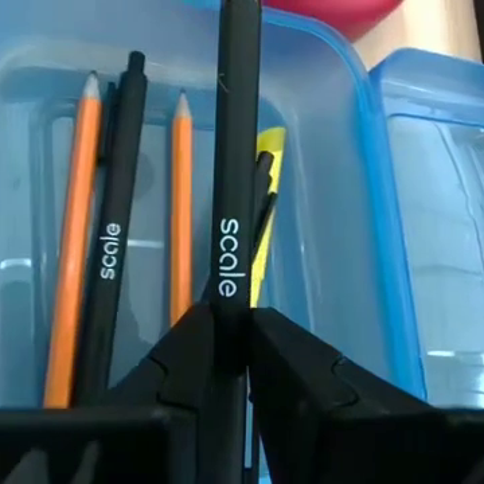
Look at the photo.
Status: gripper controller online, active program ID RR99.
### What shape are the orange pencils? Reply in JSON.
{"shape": "long and thin with a pointed tip"}

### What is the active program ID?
The active program ID is RR99.

### What's the left/right, up/down, in/out move that gets the jaws onto the black pen located at (231, 175)? (Unit: m) Positive means right and down and forward.
(+0.001, -0.035, +0.004)

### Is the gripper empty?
No, the gripper is holding a black pen.

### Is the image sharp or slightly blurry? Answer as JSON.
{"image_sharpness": "slightly blurry"}

